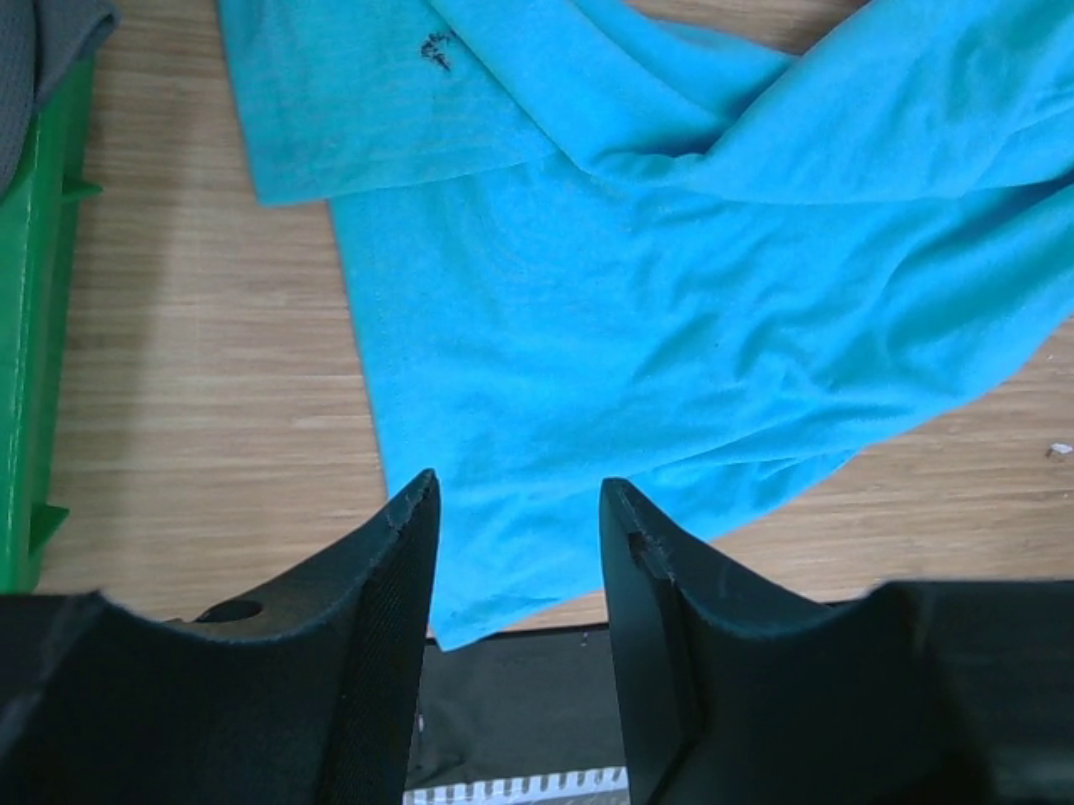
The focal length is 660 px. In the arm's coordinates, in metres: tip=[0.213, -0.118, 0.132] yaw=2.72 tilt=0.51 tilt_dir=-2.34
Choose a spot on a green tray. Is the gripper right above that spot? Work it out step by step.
Green tray: pixel (39, 205)
Spot straight below the gripper: (467, 336)
Offset right in the image ~ -0.111 m
Offset up in the image ~ 0.057 m
Image right, in the arm's axes = (cos(yaw), sin(yaw)) = (cos(2.72), sin(2.72)) = (-0.912, 0.409)
Image up, in the arm's axes = (-sin(yaw), cos(yaw)) = (-0.409, -0.912)
Move = offset right * image right + offset up * image up = -0.111 * (-0.912, 0.409) + 0.057 * (-0.409, -0.912) = (0.078, -0.097) m
Target = tip + move = (0.213, -0.118) + (0.078, -0.097) = (0.291, -0.215) m
Length of the move = sqrt(0.078**2 + (-0.097)**2) = 0.124 m
Lined up (within 0.02 m)? 0.124 >= 0.02, so no
